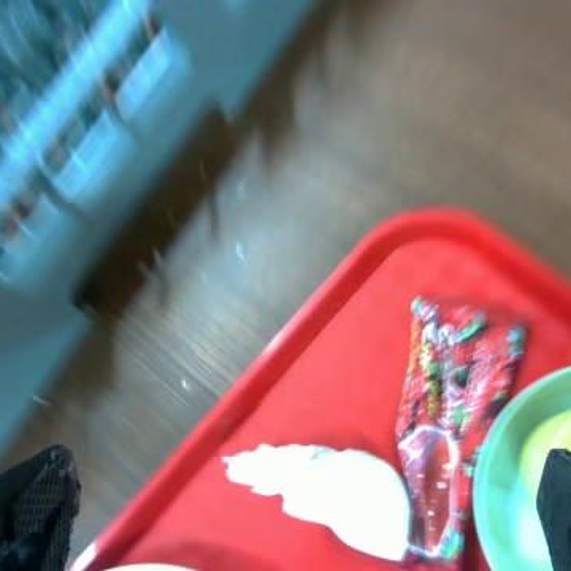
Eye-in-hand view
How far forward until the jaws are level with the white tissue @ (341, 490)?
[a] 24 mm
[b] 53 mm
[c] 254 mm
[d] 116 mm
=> d
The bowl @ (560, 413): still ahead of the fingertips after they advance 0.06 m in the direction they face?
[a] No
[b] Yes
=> b
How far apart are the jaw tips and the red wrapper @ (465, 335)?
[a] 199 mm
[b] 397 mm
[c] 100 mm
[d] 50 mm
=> a
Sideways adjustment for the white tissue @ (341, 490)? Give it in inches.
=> 0.6 in to the right
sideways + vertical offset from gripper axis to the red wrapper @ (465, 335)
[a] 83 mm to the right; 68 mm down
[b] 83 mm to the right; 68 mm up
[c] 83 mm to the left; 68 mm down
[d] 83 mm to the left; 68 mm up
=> a
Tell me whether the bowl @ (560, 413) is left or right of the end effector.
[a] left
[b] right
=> b
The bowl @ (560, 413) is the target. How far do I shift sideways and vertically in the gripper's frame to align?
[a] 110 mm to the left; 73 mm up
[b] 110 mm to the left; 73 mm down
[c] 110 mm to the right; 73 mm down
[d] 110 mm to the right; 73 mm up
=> c
